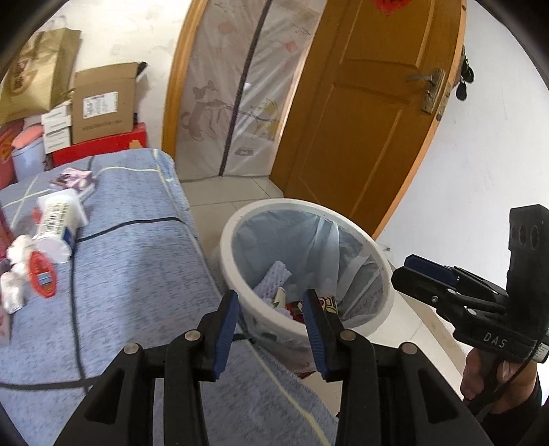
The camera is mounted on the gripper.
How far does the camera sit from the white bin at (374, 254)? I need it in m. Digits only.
0.306
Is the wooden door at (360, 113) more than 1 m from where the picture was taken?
No.
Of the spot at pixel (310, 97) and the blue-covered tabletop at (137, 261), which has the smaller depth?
blue-covered tabletop at (137, 261)
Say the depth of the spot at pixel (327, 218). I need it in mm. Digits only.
356
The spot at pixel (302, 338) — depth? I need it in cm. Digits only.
17.3
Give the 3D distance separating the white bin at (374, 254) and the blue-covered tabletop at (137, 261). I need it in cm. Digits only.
32.1
